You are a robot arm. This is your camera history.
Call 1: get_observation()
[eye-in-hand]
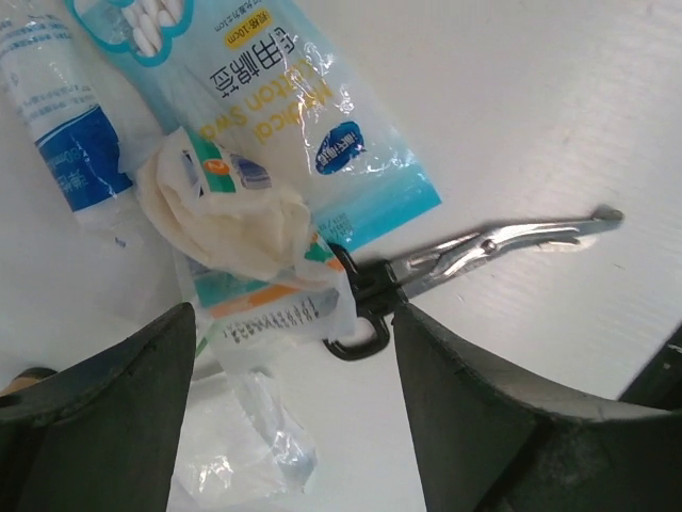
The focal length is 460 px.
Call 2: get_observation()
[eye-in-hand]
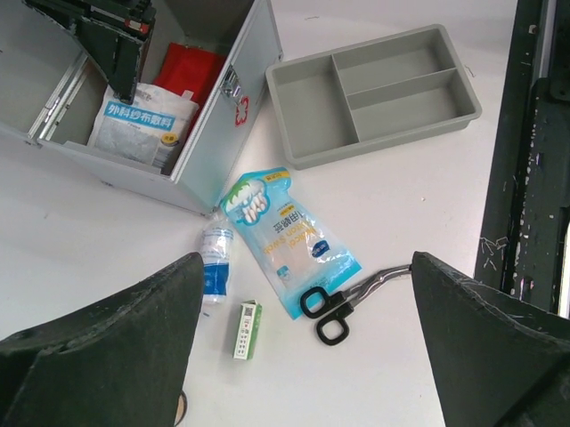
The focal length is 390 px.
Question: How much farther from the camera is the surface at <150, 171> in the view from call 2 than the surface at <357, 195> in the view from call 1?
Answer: 173 mm

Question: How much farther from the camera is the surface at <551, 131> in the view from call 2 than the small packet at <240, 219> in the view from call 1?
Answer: 264 mm

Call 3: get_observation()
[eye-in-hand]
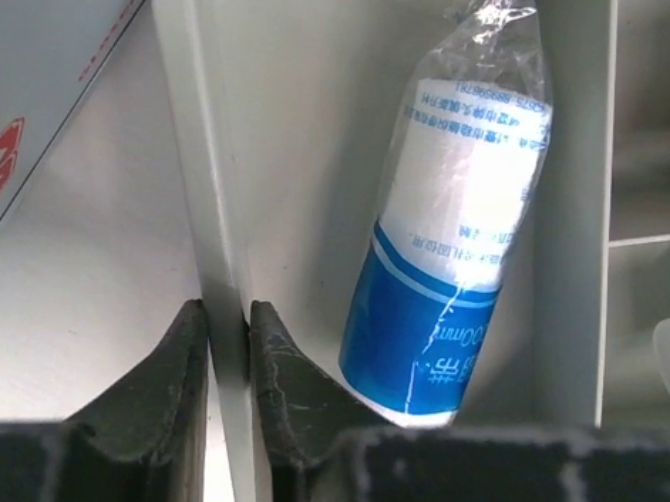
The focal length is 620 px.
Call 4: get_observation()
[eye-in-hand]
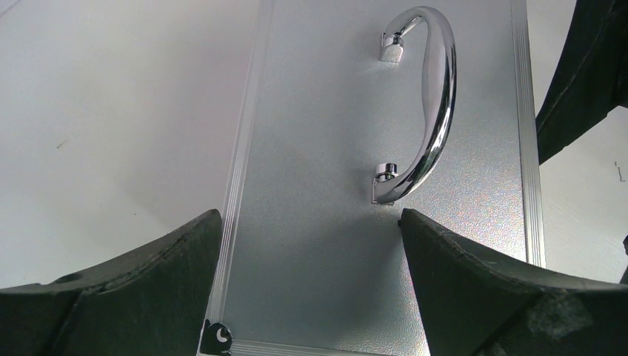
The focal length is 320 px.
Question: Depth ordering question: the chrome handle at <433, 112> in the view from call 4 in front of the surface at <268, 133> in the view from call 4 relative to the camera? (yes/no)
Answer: yes

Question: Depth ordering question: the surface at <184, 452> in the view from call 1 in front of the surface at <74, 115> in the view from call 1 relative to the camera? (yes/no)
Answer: no

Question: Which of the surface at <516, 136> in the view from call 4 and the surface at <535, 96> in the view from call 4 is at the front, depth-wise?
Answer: the surface at <516, 136> in the view from call 4

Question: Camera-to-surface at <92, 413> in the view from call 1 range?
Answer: 70 mm

